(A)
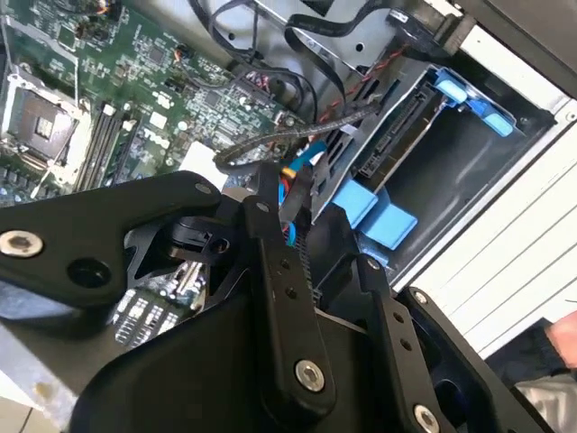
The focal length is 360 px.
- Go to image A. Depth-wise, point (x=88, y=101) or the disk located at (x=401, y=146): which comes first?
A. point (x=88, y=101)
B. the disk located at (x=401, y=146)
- B. the disk located at (x=401, y=146)
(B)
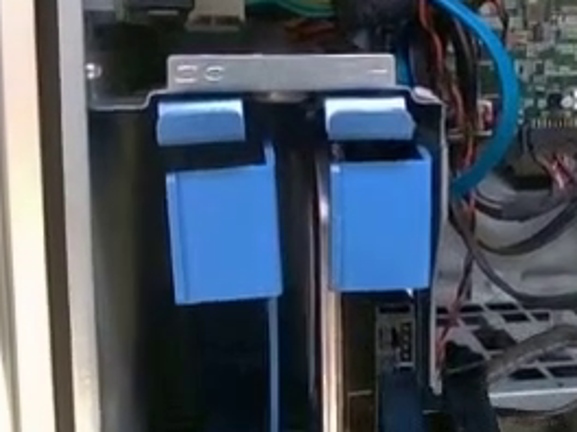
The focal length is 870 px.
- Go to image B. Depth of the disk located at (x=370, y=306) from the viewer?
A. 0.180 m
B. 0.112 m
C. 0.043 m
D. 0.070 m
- A. 0.180 m
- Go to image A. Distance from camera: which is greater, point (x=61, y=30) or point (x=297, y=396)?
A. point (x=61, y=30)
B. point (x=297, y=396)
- A. point (x=61, y=30)
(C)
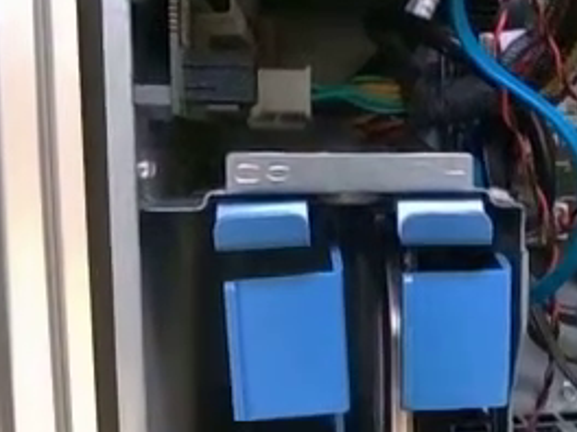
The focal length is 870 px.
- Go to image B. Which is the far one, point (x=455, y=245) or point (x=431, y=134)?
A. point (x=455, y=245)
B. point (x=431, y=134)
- A. point (x=455, y=245)
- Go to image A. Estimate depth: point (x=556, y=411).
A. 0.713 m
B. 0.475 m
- A. 0.713 m
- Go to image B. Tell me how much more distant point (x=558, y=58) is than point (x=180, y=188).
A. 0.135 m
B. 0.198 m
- A. 0.135 m
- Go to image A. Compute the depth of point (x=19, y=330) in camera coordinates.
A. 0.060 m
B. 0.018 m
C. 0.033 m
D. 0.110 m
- A. 0.060 m
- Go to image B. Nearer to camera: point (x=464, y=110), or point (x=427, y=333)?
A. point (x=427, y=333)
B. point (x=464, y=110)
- A. point (x=427, y=333)
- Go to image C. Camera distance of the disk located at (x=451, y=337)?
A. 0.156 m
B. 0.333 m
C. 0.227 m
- A. 0.156 m
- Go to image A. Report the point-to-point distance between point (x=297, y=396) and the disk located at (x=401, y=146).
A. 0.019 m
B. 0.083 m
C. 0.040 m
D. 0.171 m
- D. 0.171 m
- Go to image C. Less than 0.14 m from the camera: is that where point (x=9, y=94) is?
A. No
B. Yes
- A. No
